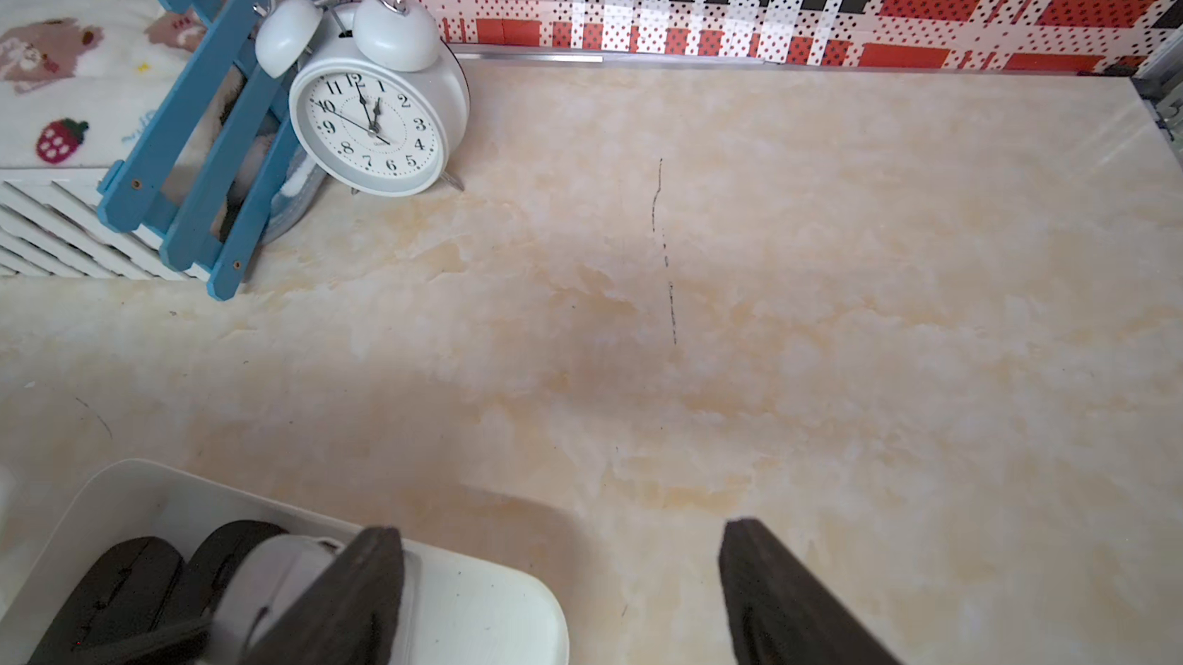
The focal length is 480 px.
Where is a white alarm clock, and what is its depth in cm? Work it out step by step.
Pixel: (378, 104)
Opposite edges: (290, 115), (440, 37)
Size in the image = √((440 - 290)² + (115 - 37)²) = 169 px
Actual size ≈ 11.1 cm
Distance = focal length × actual size / size in the image = 480 × 11.1 / 169 = 31.5 cm
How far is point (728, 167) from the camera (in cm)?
37.0
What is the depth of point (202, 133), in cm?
31.8
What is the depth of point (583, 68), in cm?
43.7
